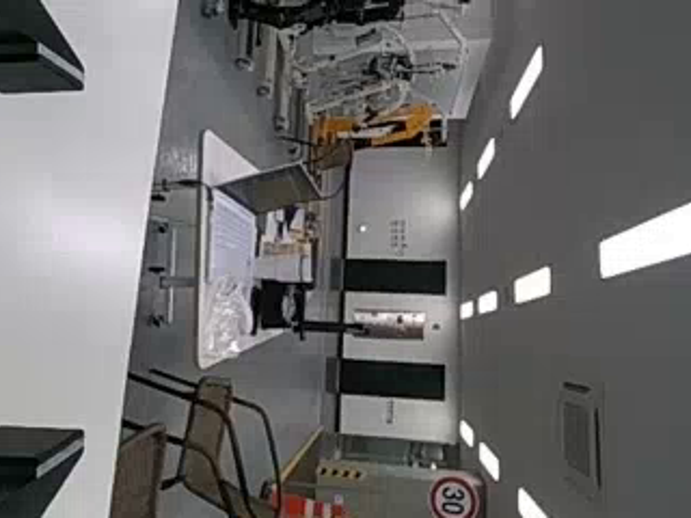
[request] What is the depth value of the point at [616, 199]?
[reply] Looks like 3.465 m.
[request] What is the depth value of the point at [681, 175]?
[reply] Looks like 2.704 m.
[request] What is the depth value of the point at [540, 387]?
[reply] Looks like 4.942 m.
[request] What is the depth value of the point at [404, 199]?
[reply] Looks like 10.487 m.
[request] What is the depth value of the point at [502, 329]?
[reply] Looks like 6.698 m.
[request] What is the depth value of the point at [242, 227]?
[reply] Looks like 1.371 m.
